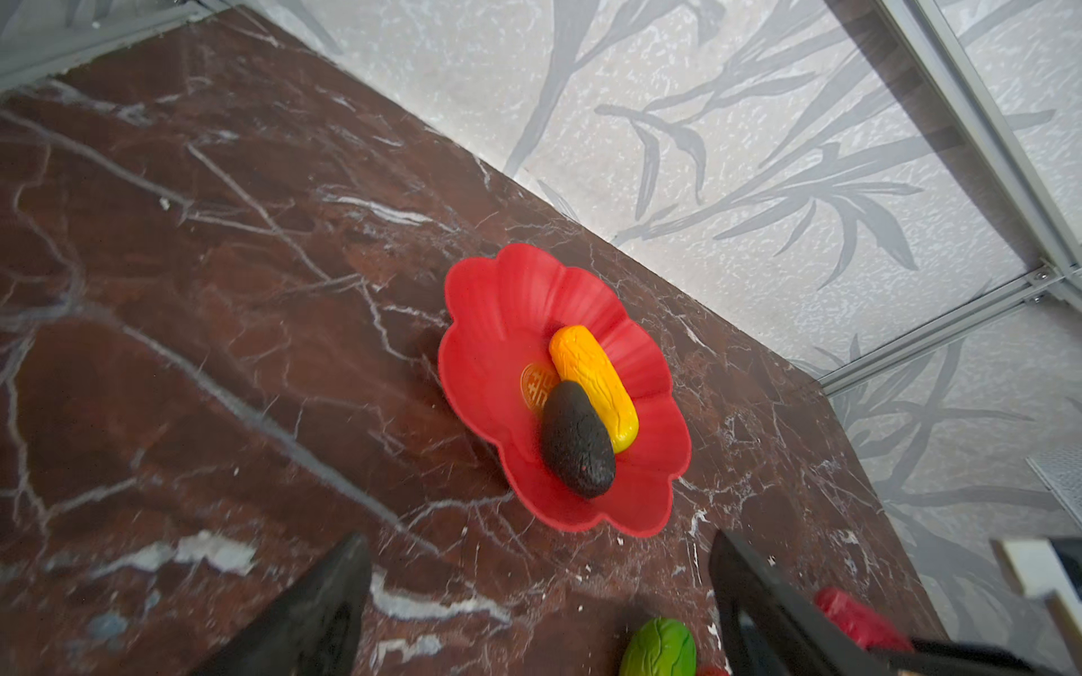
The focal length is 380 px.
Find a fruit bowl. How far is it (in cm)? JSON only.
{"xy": [516, 297], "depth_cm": 37.1}
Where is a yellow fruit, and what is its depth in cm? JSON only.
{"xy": [580, 360], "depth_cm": 34.2}
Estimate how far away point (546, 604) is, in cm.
25.5
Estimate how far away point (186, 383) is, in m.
0.209
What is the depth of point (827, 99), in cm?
48.7
